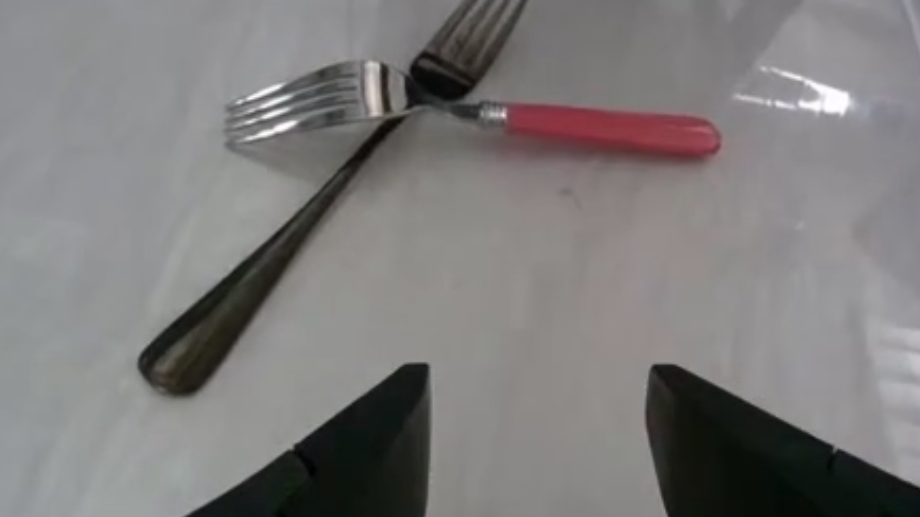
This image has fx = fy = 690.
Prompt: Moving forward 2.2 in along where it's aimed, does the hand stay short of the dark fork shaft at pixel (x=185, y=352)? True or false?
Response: true

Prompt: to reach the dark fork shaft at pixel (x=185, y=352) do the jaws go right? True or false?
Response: false

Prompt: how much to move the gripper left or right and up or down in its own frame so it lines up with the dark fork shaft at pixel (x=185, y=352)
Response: 3.8 in to the left, 1.4 in down

